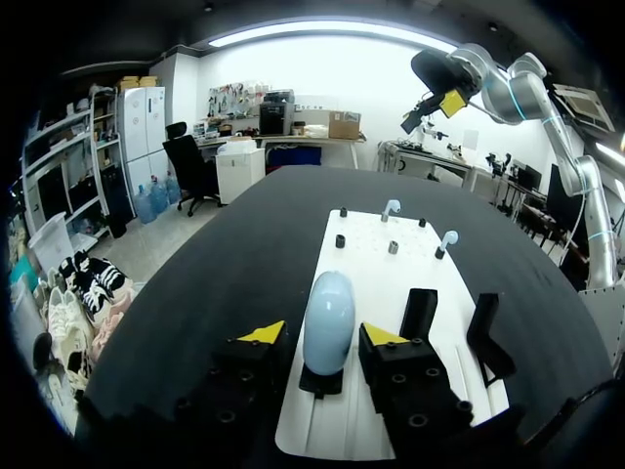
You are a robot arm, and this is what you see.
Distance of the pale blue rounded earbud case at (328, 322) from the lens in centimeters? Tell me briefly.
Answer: Roughly 8.4 centimeters from the viewpoint.
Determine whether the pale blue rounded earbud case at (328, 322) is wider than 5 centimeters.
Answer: Nope.
